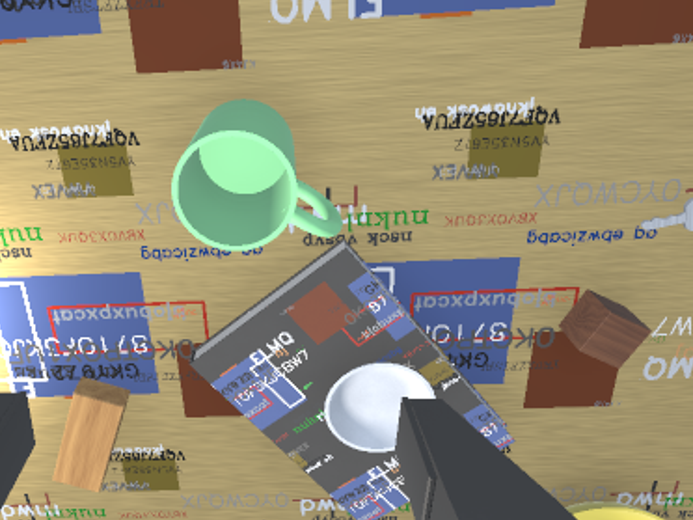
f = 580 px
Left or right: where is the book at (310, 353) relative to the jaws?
Right

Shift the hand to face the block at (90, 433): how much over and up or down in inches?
Left: 5.0 inches and down: 9.0 inches

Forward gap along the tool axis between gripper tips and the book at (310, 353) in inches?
10.4 inches

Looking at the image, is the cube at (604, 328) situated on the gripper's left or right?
Right

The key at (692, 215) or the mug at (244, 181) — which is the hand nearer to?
The mug

